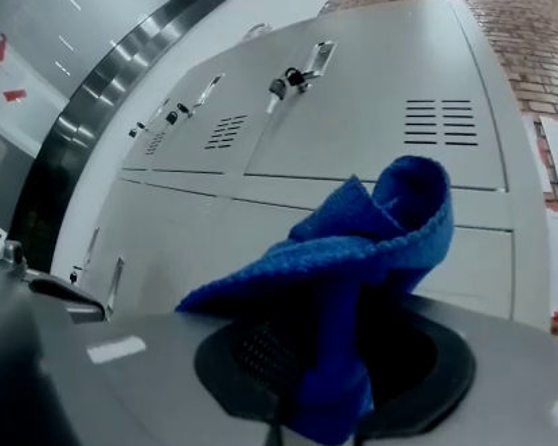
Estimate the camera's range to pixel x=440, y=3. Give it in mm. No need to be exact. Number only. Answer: 162
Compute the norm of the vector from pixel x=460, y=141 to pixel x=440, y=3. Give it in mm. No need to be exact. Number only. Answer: 380
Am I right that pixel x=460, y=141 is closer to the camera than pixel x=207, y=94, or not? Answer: yes
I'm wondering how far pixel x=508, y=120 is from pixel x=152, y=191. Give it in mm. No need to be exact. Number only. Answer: 527
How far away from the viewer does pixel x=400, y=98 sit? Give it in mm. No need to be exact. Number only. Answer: 161
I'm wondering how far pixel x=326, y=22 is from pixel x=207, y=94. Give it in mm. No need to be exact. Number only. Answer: 322
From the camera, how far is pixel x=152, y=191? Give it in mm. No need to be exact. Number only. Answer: 376
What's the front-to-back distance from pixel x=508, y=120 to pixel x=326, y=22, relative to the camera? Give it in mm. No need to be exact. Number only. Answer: 222
